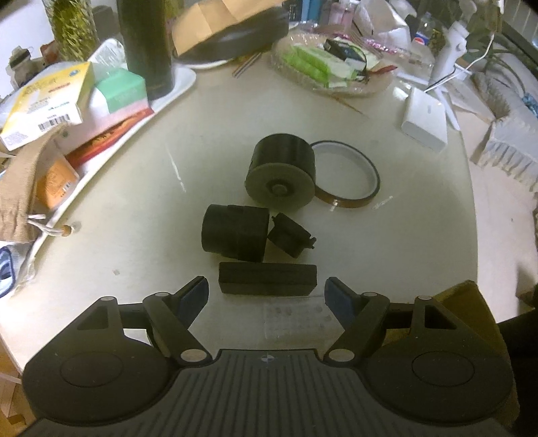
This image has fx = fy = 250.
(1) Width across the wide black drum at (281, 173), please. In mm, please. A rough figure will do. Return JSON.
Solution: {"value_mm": 54}
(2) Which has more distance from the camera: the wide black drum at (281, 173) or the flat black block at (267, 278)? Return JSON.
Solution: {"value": "wide black drum"}
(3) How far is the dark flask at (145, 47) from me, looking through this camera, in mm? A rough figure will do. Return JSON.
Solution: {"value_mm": 239}
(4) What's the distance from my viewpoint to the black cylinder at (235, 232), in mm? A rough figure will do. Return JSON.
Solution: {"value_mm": 174}
